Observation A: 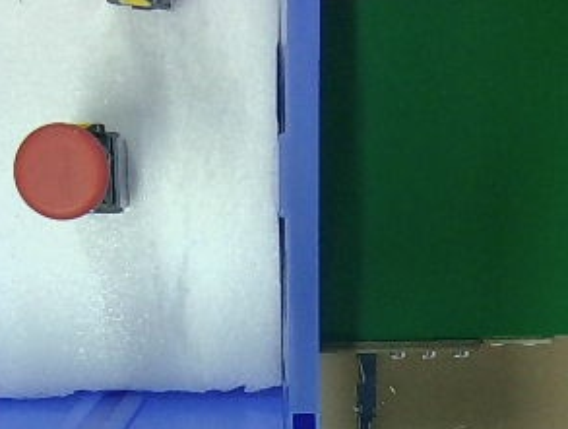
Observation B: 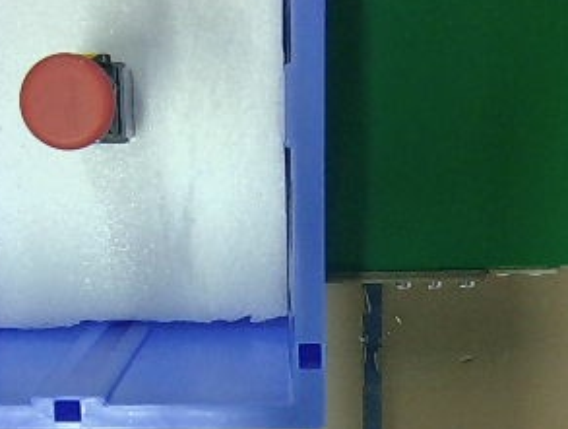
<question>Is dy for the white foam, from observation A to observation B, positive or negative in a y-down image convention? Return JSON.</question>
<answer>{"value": "negative"}</answer>
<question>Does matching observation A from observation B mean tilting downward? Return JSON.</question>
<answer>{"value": "no"}</answer>
